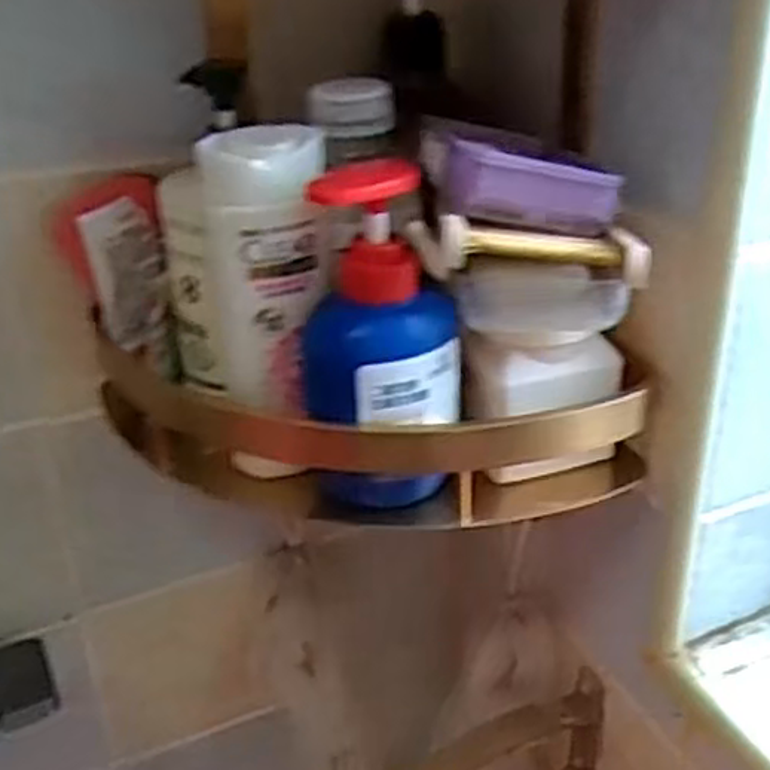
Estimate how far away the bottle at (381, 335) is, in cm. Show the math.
Endpoints: (381, 158), (381, 510)
True size ≈ 16.6 cm
Apparent size = 510 − 158 = 352 px
Focal length ≈ 1000 px
Distance = focal length × true size ÷ apparent size = 1000 × 16.6 ÷ 352 = 47.2 cm
